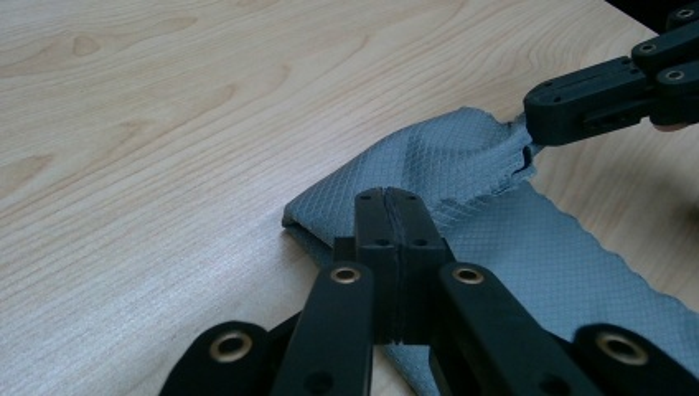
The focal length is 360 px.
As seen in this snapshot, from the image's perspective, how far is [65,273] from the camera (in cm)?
12.0

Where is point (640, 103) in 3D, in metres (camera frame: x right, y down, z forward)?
(0.108, -0.036, 0.132)

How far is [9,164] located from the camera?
0.14 meters

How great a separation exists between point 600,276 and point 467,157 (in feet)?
0.30

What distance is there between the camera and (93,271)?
12.2 centimetres

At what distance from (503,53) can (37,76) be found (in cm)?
27.4

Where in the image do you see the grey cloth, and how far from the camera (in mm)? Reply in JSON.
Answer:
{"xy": [495, 240], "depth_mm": 153}

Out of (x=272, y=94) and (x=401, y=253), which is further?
(x=272, y=94)

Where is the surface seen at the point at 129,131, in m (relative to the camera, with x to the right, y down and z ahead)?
(-0.096, -0.029, 0.155)

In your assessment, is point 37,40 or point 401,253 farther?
point 37,40

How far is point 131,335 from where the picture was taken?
115 millimetres

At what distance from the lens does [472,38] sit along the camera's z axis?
25.8cm

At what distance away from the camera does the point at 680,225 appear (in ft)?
0.65

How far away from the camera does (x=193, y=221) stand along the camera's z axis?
14.0cm

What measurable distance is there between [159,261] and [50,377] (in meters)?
0.04

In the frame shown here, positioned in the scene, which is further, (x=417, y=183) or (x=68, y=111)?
(x=68, y=111)

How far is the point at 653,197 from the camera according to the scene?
0.21 m

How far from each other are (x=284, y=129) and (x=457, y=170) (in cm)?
9.1
